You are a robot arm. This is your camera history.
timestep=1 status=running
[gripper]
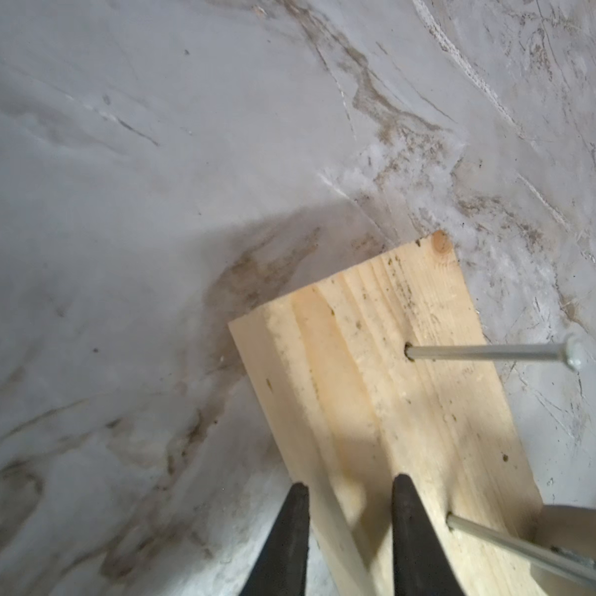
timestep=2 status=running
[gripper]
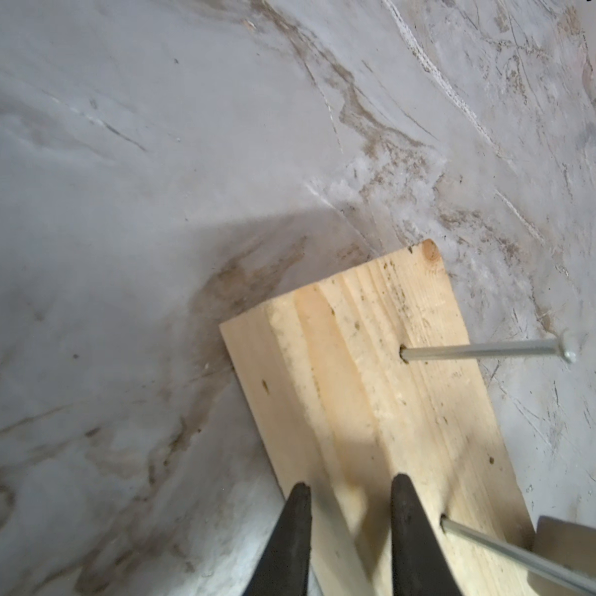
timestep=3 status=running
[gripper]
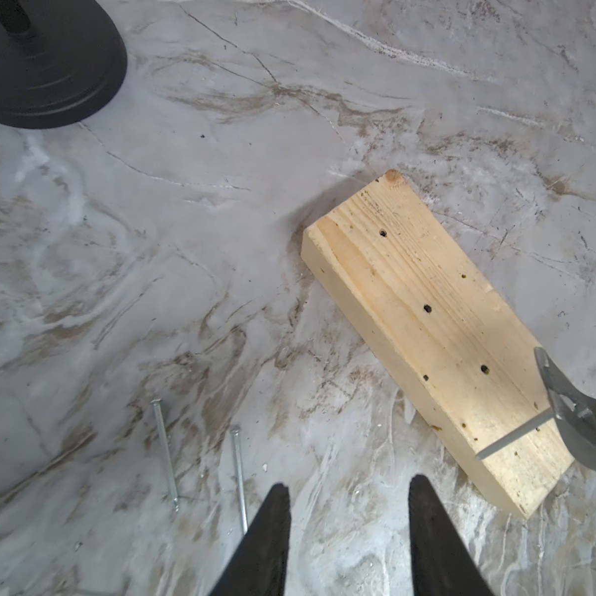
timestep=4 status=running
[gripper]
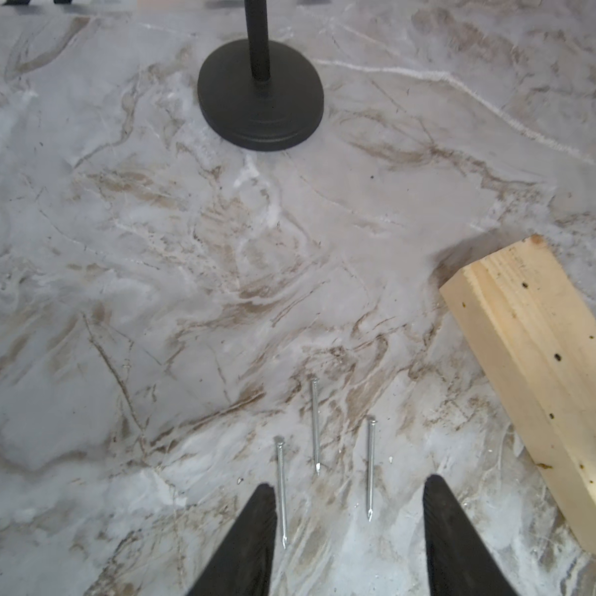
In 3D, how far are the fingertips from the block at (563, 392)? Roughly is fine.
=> I estimate 20 cm.
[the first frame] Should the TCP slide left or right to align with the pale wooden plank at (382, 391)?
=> The answer is right.
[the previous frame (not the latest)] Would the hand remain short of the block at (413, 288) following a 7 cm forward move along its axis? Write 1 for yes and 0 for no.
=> 1
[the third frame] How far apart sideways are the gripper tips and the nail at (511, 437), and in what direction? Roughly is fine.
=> Approximately 10 cm right.
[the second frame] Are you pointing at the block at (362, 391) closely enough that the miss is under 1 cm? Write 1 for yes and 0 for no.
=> 0
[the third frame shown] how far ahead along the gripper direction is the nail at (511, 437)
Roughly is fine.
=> 8 cm from the fingertips.
